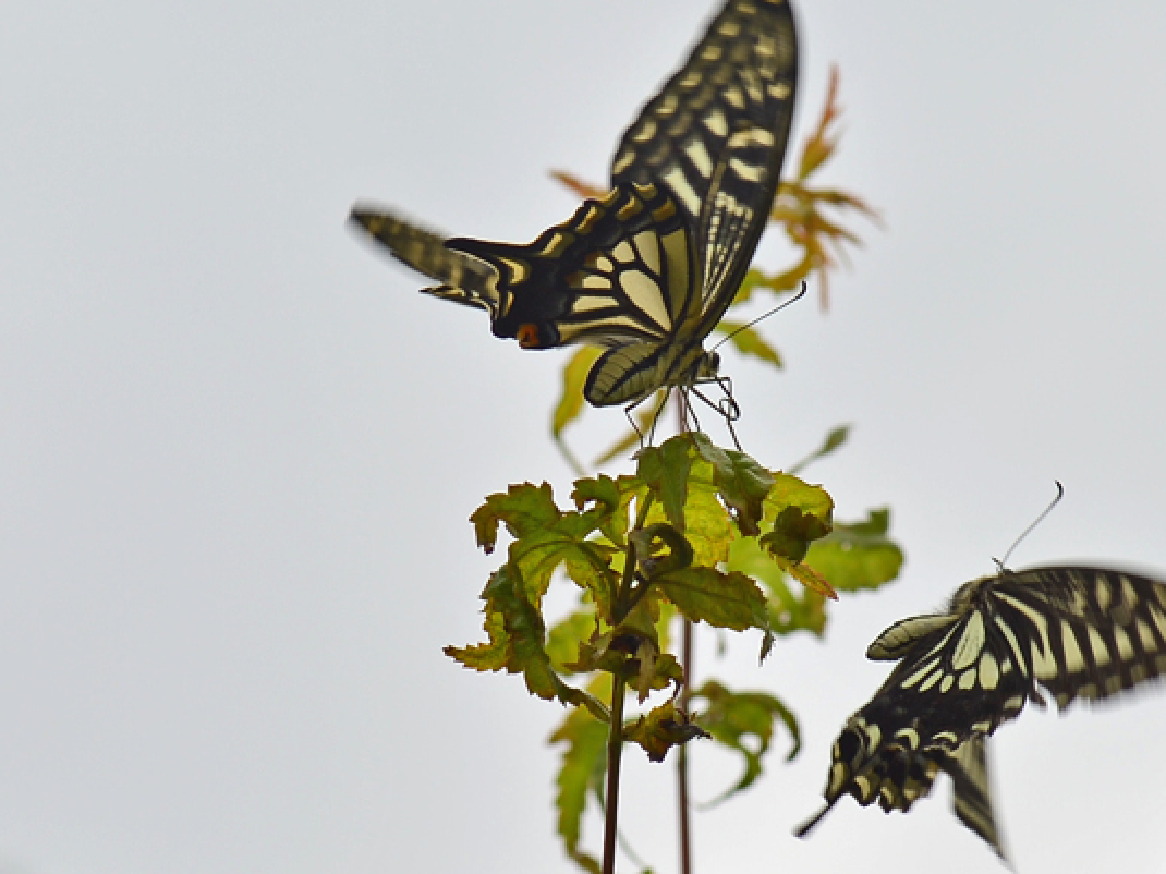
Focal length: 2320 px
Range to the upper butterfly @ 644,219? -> ~27.3 centimeters
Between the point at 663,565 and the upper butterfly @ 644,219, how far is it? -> ~6.2 centimeters
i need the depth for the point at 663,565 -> ~22.4 centimeters
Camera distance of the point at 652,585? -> ~22.5 centimeters
